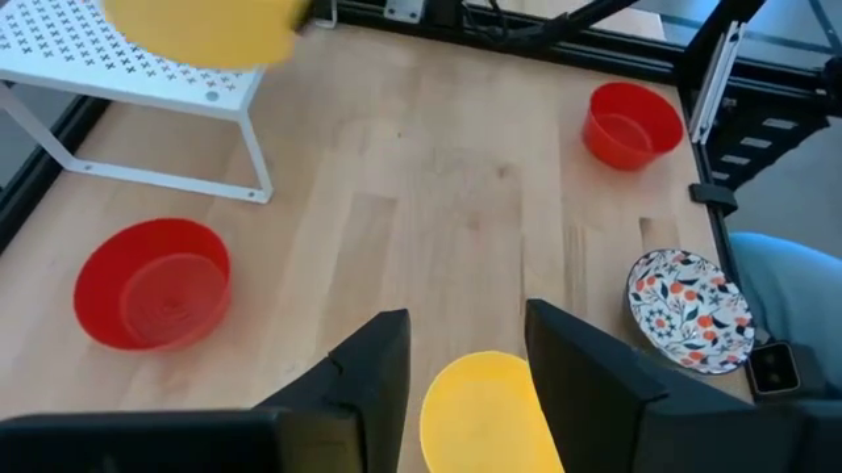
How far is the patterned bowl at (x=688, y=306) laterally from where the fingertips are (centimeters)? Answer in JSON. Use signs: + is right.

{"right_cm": 25.4}

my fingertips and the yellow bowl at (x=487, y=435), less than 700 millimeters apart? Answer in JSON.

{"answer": true}

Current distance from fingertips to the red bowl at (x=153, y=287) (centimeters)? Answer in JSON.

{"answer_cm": 37.9}

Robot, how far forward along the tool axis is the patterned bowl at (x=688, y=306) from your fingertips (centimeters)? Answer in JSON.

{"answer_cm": 28.1}

